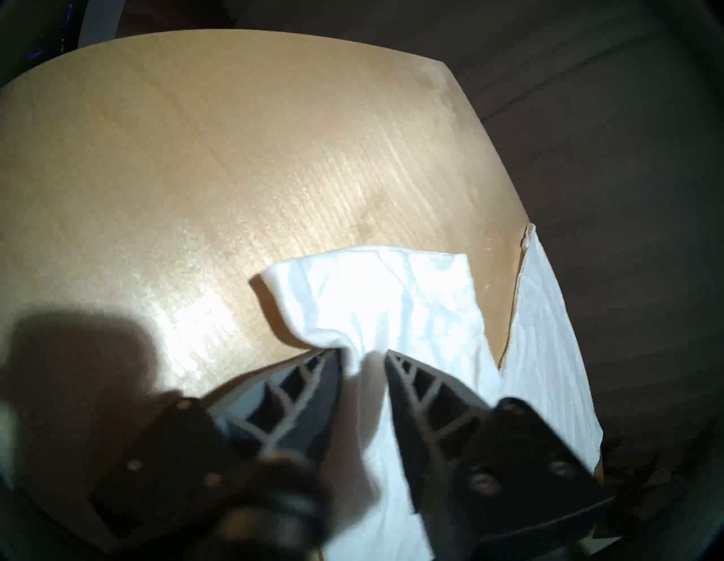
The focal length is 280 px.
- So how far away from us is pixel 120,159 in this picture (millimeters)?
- 78 mm
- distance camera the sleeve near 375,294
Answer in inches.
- 5.6 in
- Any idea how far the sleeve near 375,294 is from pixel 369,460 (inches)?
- 3.0 in
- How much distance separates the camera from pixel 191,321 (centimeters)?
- 8.3 cm
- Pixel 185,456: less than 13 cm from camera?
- Yes
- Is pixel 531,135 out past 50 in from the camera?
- No
